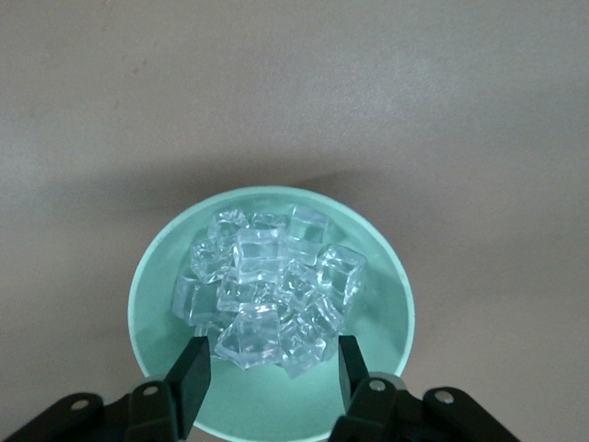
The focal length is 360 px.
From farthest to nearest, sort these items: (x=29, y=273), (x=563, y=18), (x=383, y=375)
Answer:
(x=29, y=273)
(x=563, y=18)
(x=383, y=375)

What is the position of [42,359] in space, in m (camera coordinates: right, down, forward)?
(-0.168, 0.091, 0.234)

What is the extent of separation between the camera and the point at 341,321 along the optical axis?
0.201 m

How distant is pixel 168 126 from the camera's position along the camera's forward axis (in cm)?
19.8

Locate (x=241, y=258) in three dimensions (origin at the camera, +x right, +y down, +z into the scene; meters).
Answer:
(-0.030, 0.020, 0.197)

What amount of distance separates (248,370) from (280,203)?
0.336ft

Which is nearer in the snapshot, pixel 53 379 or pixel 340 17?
pixel 340 17

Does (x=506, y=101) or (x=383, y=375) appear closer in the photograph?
(x=383, y=375)

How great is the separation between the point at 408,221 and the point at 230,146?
11.1 centimetres

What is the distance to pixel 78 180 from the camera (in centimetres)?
20.5

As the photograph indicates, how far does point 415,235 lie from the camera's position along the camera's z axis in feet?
0.693

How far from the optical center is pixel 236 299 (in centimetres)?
20.0

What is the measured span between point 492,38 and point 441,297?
14.9 centimetres

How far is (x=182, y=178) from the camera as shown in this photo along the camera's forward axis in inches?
8.05

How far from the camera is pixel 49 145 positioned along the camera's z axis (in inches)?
7.91

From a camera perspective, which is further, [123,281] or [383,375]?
[123,281]

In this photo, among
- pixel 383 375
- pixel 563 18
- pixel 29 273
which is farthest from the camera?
pixel 29 273

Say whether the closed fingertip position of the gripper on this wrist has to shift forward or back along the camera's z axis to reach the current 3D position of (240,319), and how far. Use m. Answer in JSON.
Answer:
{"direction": "forward", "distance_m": 0.038}

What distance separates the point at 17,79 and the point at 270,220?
158 millimetres

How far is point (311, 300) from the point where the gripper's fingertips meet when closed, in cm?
4.4

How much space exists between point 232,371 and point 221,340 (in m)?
0.022

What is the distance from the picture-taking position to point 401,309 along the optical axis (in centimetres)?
17.0

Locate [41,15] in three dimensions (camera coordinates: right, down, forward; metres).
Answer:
(-0.133, -0.109, 0.185)

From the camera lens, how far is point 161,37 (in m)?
0.187

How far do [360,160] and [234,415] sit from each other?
157mm

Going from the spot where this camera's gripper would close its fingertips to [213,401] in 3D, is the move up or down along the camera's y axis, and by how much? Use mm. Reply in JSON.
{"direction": "down", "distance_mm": 38}

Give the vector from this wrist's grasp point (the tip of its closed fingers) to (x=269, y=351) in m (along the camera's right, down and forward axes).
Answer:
(-0.005, 0.015, 0.042)
